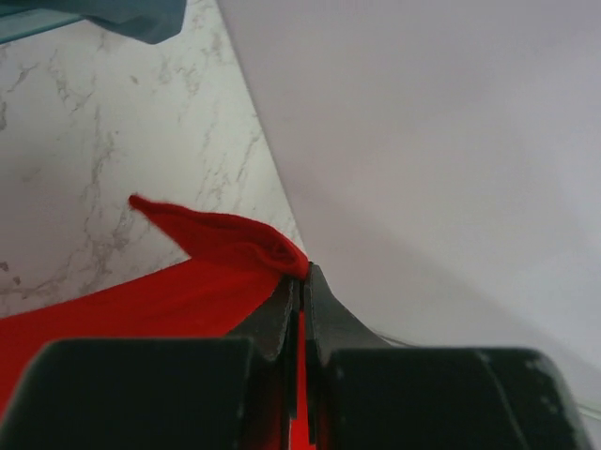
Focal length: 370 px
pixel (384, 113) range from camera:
0.505 meters
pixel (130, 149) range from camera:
0.419 meters
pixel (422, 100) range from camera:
0.465 meters
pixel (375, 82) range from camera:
0.475 meters
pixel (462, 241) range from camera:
0.624 meters
